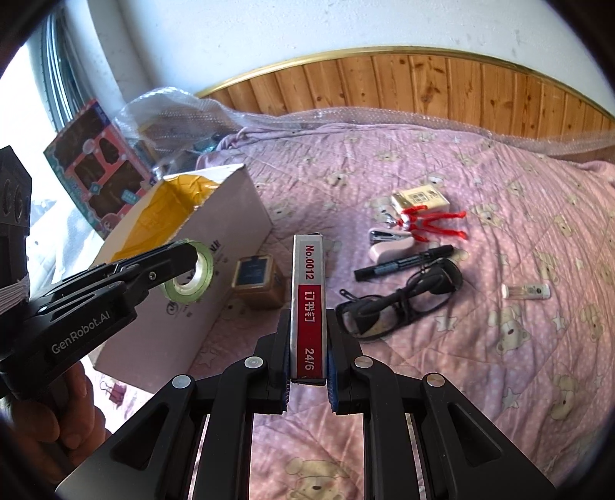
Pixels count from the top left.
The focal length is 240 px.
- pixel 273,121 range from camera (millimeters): 612
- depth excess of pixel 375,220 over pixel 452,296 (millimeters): 110
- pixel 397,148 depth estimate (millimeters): 469
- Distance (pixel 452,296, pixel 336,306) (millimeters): 138
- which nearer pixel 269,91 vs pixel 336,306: pixel 336,306
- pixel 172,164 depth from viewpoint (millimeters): 694
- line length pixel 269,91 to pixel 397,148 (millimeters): 414
